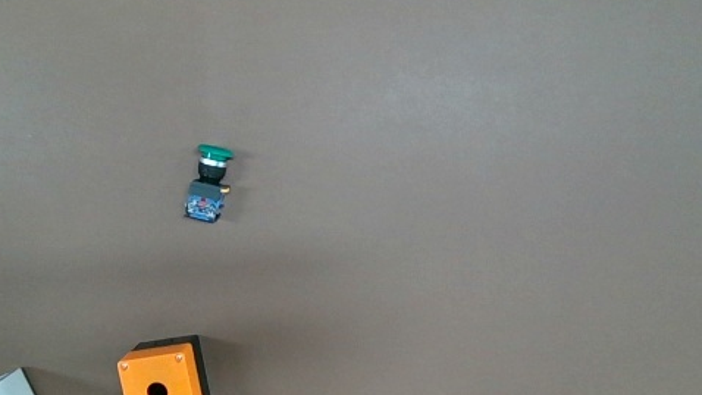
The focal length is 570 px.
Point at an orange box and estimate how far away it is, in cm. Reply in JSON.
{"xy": [163, 382], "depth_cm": 59.0}
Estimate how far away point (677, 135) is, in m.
0.61
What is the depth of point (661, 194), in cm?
61.6
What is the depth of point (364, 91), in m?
0.61
